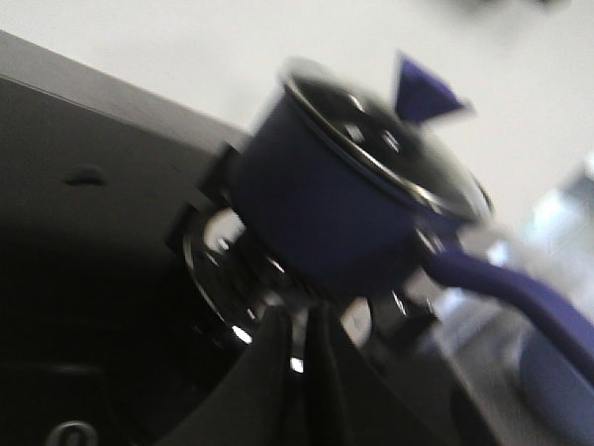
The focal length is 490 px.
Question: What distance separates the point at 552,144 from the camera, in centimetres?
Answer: 74.9

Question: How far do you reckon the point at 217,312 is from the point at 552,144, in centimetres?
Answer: 64.4

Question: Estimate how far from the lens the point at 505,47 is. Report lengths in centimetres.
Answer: 60.9

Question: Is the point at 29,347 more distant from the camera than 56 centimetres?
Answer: No

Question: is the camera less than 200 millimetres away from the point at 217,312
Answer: No

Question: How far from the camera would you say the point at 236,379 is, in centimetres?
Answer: 8.0

